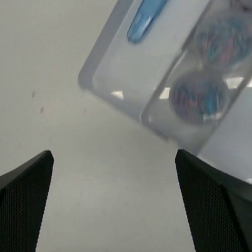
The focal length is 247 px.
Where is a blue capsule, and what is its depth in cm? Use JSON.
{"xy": [150, 7], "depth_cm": 29.8}
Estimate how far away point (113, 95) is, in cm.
33.4
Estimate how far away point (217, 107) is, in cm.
25.2
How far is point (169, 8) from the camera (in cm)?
30.2
